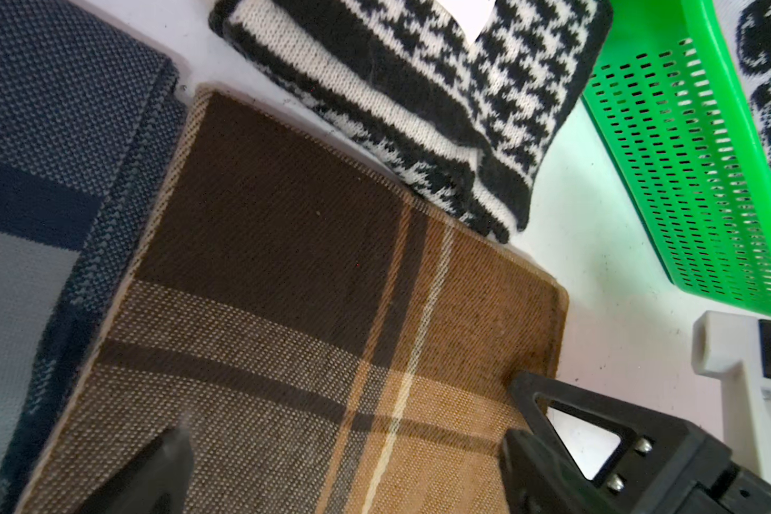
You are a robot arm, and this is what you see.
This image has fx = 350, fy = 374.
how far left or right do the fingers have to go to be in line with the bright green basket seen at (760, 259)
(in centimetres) right by 33
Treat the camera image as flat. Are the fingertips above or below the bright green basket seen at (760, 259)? below
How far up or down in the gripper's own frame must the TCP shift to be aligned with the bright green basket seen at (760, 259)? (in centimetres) down by 4
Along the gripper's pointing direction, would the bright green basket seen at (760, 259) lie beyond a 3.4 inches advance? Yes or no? yes
